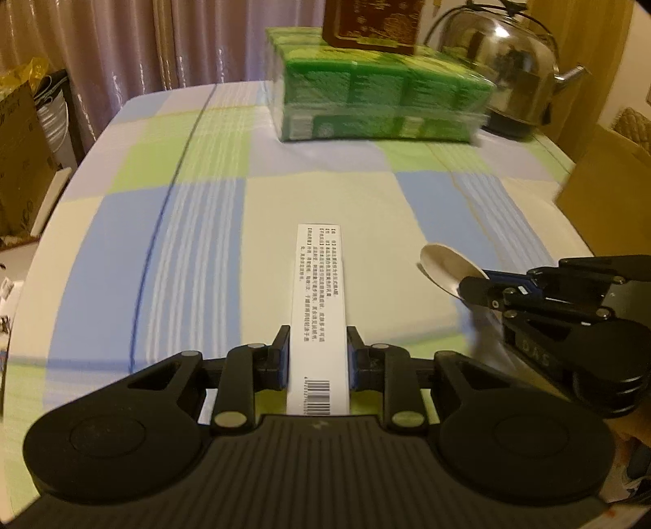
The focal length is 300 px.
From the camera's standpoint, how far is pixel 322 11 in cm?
93.1

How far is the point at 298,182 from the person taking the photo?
0.907 feet

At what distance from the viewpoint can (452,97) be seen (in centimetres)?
29.4

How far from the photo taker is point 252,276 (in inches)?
8.18

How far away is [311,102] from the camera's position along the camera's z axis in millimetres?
273

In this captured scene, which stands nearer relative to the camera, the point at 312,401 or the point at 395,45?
the point at 312,401

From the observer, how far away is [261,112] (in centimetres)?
36.7

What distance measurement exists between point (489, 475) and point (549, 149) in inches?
24.69

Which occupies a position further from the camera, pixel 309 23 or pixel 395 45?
pixel 309 23

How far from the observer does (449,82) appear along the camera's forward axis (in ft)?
0.92

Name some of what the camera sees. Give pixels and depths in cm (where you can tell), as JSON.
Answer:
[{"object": "brown cardboard container", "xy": [606, 187]}, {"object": "checked tablecloth", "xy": [163, 252], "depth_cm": 21.2}, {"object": "long white box", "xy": [320, 293], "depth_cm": 14.5}]

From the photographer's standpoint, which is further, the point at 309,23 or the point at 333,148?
the point at 309,23

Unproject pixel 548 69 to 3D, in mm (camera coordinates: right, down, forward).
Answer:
(391, -326, 329)

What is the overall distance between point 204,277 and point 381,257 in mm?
132

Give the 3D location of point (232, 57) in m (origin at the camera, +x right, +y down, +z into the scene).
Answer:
(-0.361, -0.825, 1.005)

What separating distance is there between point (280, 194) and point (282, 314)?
4.63 inches

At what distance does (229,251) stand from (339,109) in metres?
0.18

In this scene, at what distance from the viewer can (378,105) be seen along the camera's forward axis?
0.953ft
